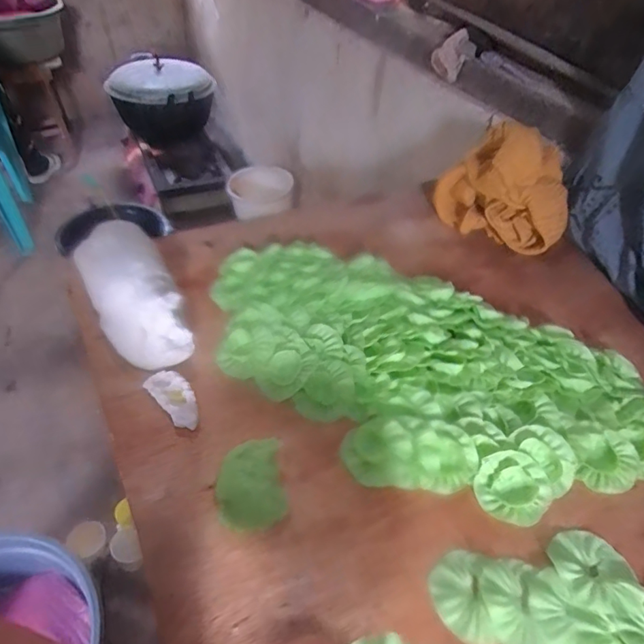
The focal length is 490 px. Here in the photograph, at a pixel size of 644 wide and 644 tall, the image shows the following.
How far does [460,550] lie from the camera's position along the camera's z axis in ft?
1.438

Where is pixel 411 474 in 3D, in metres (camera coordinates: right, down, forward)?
(0.087, 0.148, 0.479)

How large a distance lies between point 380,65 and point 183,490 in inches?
42.70

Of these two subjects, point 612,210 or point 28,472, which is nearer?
point 612,210

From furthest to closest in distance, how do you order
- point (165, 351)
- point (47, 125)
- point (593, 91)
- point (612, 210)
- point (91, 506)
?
1. point (47, 125)
2. point (91, 506)
3. point (593, 91)
4. point (612, 210)
5. point (165, 351)

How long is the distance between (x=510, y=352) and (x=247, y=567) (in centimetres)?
37.7

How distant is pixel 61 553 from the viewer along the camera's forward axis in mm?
968

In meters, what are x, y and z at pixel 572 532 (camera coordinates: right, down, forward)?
(0.229, 0.193, 0.451)

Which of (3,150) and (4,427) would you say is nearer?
(4,427)

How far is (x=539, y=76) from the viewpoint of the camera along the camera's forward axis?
873 mm

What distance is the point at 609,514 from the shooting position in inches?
18.38

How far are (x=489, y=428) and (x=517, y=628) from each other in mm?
177

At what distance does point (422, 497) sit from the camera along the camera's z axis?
47.1cm

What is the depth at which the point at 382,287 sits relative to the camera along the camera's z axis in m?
0.667

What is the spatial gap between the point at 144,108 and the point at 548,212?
182.1 cm

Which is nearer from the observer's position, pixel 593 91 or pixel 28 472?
pixel 593 91

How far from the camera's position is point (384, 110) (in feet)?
4.089

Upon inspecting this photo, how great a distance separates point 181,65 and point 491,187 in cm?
183.0

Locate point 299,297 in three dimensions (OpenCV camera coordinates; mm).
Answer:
(-29, -32, 639)

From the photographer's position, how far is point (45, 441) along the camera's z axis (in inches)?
49.96

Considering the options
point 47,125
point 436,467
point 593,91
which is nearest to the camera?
point 436,467

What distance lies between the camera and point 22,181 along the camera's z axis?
2.011 m

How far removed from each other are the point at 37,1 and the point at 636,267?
2.195 meters
